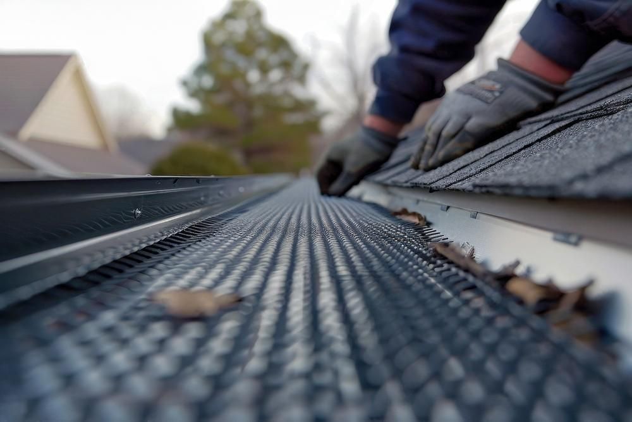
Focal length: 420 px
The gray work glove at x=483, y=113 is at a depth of 48.7 centimeters.
